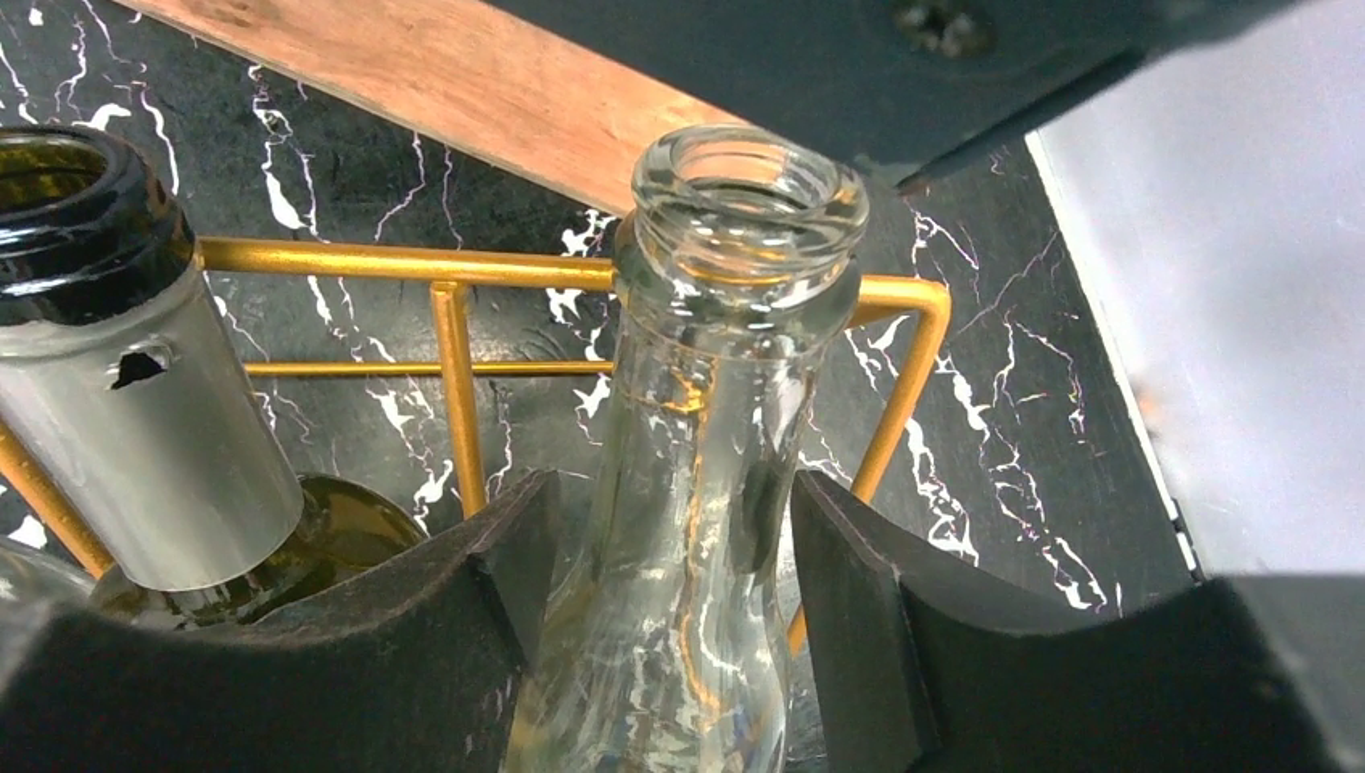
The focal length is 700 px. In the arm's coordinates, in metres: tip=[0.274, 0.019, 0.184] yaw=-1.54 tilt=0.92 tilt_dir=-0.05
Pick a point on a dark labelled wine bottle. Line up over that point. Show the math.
Dark labelled wine bottle: pixel (234, 535)
Where the gripper would land: (646, 476)
Offset right in the picture: about -0.070 m
Offset up in the picture: about -0.007 m
Picture right, in the arm's axes = (cos(yaw), sin(yaw)) = (cos(-1.54), sin(-1.54)) = (0.031, -1.000)
Picture up, in the arm's axes = (-sin(yaw), cos(yaw)) = (1.000, 0.031)
Move = offset right * picture right + offset up * picture up = -0.070 * (0.031, -1.000) + (-0.007) * (1.000, 0.031) = (-0.009, 0.070) m
Target = tip + move = (0.274, 0.019) + (-0.009, 0.070) = (0.265, 0.089) m
Length of the move = sqrt((-0.009)^2 + 0.070^2) = 0.071 m
Lined up already (within 0.02 m)? 0.071 >= 0.02, so no
